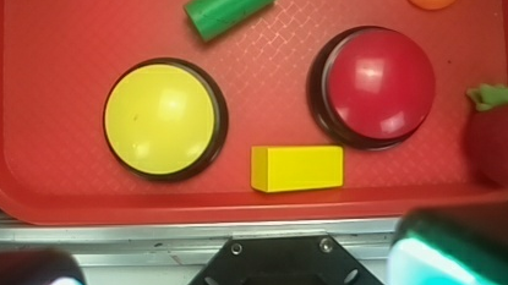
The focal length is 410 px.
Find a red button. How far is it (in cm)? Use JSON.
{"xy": [376, 85], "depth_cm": 25.4}
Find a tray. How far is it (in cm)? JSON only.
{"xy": [7, 74], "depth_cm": 29.0}
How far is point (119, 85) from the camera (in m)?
0.26
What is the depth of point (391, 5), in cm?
29.5
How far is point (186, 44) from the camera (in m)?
0.29
